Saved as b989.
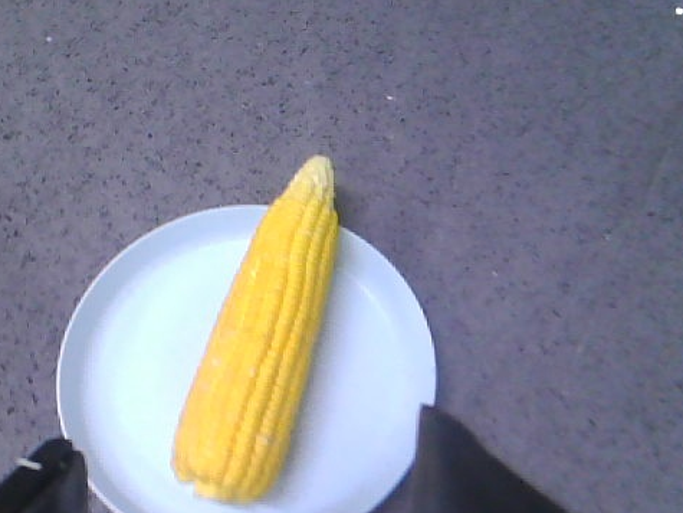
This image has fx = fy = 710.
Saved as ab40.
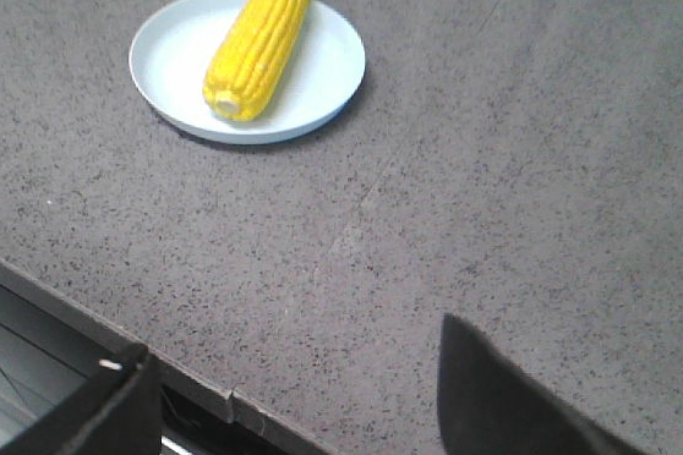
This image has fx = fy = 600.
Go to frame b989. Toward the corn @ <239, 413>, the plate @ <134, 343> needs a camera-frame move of 5.5cm to the right, 2.5cm down and 6.6cm back.
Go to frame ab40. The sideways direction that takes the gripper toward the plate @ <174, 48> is left.
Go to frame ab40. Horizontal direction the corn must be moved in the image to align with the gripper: right.
